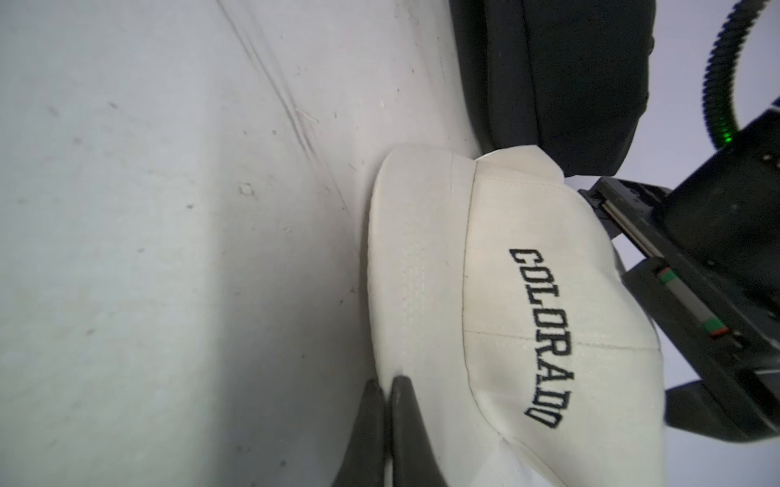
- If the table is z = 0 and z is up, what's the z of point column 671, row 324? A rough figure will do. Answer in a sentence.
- It's 10 cm up.
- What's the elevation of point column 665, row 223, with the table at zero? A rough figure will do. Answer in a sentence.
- It's 10 cm up.
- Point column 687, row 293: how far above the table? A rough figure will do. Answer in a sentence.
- It's 11 cm up.
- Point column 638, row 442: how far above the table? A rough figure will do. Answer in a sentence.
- Its height is 8 cm.
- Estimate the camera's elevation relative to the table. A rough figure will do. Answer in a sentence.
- It's 9 cm up.
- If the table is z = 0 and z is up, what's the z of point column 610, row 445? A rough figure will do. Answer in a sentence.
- It's 7 cm up.
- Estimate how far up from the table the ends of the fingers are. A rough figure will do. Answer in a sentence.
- I'd estimate 2 cm.
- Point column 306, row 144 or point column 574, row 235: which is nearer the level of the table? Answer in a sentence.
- It's point column 306, row 144.
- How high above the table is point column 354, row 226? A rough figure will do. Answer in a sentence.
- It's 0 cm up.
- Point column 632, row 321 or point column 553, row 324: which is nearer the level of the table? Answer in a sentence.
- It's point column 553, row 324.
